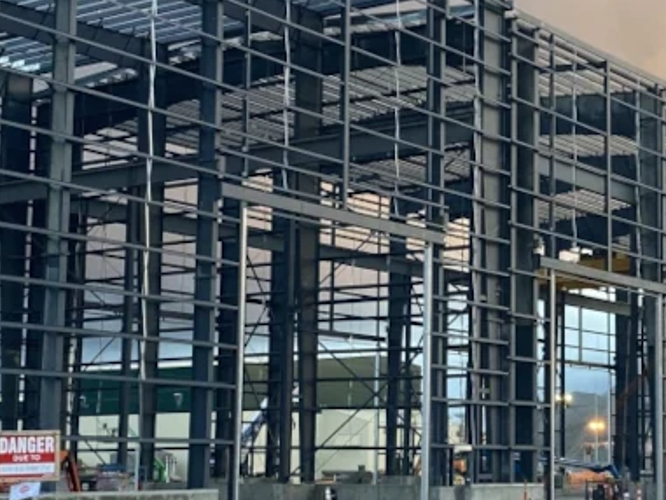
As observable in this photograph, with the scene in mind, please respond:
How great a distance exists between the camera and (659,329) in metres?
57.4

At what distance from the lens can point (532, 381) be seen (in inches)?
2023

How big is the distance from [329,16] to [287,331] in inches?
431

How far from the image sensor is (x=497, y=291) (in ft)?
165

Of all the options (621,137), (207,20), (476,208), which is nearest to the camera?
(207,20)

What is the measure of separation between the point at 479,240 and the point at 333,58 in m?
7.80

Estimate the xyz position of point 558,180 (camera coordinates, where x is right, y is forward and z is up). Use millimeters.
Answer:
(8471, 56470, 2586)

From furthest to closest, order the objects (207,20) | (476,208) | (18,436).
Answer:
(476,208), (207,20), (18,436)

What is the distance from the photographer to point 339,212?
142ft

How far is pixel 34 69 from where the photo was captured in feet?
178

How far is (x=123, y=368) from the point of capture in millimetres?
41502

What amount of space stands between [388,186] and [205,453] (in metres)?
19.1

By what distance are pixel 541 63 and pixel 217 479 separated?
1853cm

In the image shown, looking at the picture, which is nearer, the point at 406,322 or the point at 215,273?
the point at 215,273

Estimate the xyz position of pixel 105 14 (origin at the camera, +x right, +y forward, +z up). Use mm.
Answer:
(-7229, 49456, 7554)

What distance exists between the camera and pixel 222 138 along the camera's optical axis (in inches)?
2063

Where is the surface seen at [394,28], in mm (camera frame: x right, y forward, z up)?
(1953, 48271, 7061)

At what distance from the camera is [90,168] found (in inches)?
2041

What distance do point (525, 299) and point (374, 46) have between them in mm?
9969

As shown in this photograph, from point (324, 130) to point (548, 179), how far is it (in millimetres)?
11221

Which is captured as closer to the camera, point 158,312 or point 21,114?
point 158,312

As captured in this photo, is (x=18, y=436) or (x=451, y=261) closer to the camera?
(x=18, y=436)

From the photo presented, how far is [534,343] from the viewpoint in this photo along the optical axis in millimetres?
51394
